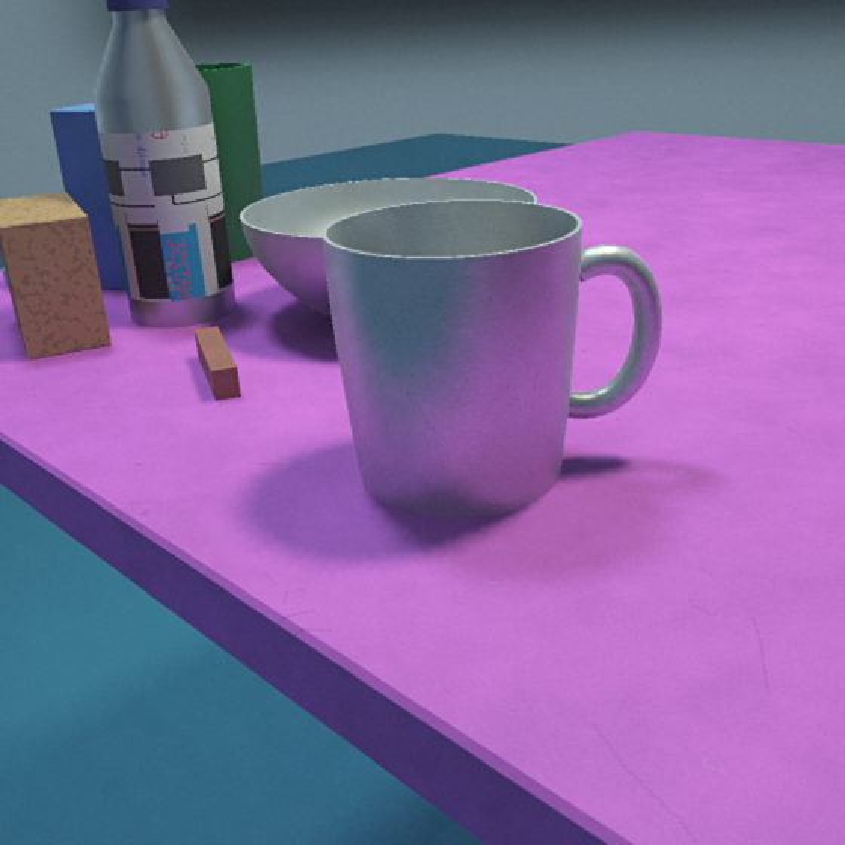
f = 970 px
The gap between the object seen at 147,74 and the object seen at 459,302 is 19.1 centimetres.
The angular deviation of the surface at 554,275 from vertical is 1°.
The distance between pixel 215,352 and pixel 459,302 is 19.1 centimetres.
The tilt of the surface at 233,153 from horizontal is 89°.
